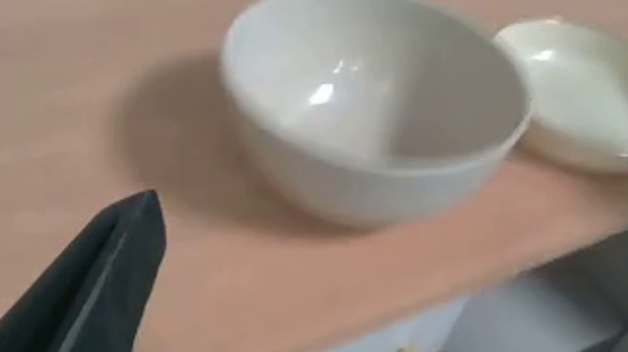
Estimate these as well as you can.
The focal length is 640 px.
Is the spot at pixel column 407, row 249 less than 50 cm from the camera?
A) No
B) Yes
B) Yes

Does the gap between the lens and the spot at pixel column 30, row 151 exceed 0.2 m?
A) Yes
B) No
A) Yes

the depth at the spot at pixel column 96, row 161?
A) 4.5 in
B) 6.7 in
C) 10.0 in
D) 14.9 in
D) 14.9 in

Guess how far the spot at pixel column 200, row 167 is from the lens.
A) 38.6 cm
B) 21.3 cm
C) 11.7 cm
A) 38.6 cm

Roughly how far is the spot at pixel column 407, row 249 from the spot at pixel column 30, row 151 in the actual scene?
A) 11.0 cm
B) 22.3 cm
B) 22.3 cm

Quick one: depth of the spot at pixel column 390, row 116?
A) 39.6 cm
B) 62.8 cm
A) 39.6 cm

